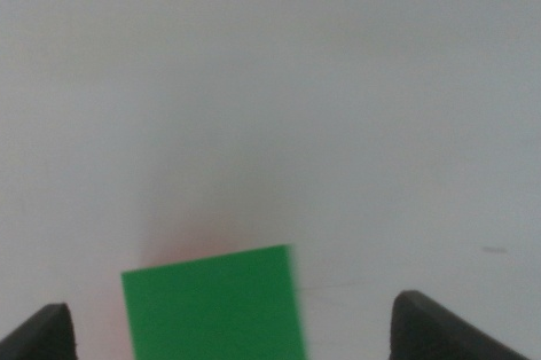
Q: how far are the fingertips from the green cube, in cm? No need to be exact. Spell it out.
Answer:
Two centimetres.
